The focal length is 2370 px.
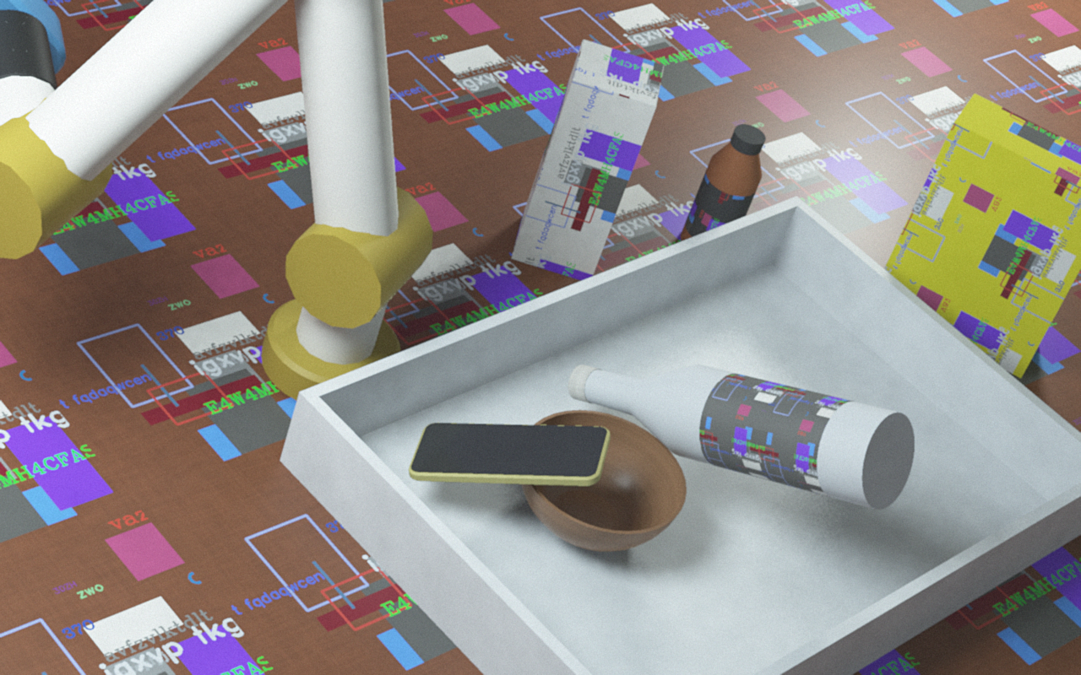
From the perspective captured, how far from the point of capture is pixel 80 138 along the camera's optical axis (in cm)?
168.0

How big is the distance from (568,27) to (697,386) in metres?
0.70

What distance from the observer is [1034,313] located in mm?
2176

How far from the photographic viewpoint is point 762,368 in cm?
211.8

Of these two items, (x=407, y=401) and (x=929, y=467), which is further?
(x=929, y=467)

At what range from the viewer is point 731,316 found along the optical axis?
2.16m

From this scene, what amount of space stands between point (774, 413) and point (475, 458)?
234mm

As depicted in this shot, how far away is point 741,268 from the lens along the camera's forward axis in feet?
7.22

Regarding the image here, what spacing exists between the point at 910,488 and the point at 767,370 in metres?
0.17

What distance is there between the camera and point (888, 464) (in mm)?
1803

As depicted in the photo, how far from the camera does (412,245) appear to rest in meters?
1.88

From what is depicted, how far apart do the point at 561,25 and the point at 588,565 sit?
778 millimetres

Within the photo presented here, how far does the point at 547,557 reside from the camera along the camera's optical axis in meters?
1.86

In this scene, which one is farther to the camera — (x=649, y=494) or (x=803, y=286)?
(x=803, y=286)

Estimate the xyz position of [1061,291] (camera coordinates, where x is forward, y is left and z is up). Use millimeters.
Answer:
(2152, -474, 42)

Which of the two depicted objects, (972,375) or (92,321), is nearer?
(92,321)

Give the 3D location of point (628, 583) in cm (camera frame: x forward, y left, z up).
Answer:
(186.7, -7.0, -19.4)
